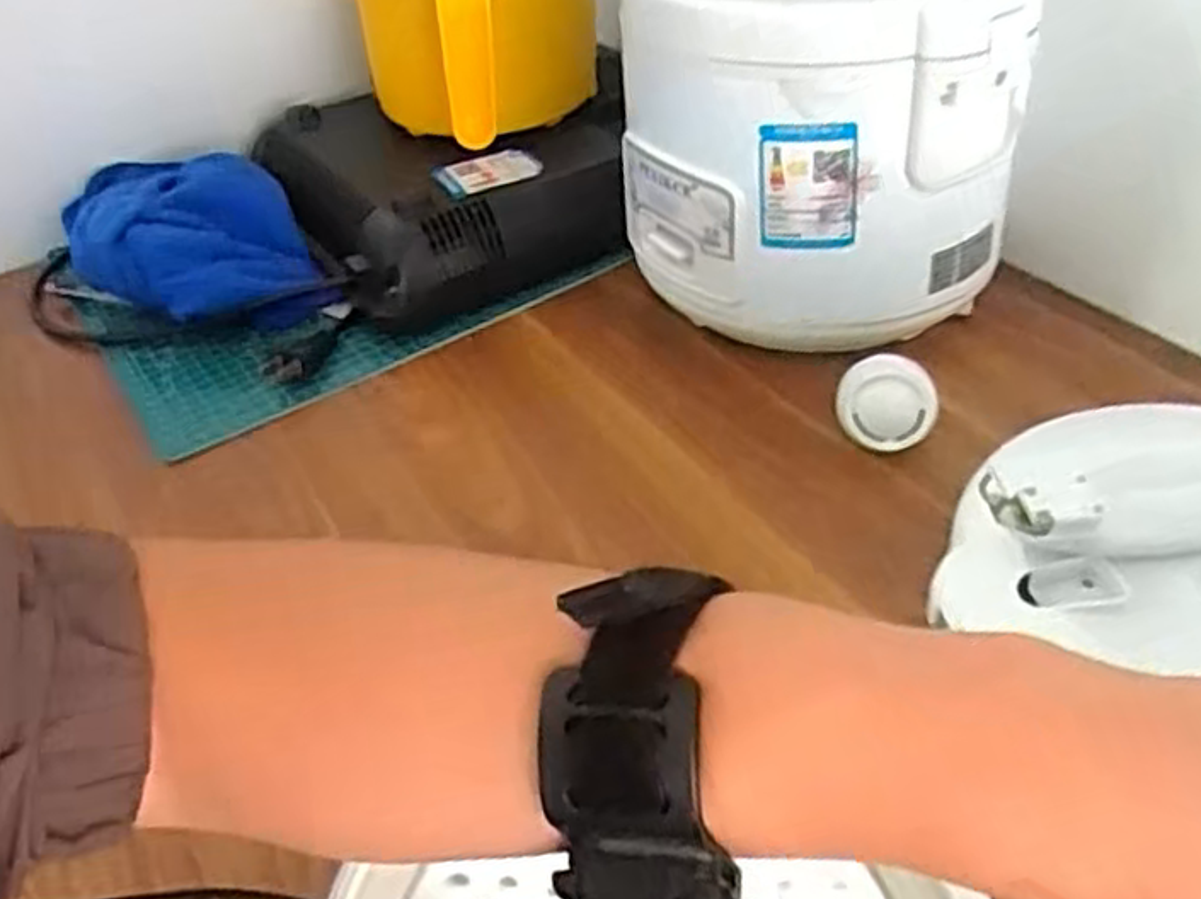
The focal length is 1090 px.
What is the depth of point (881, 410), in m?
0.508
